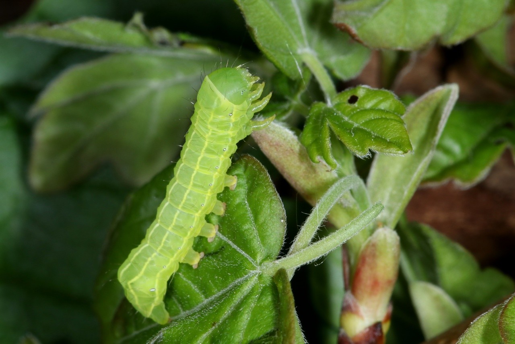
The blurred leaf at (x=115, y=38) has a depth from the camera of 0.10m.
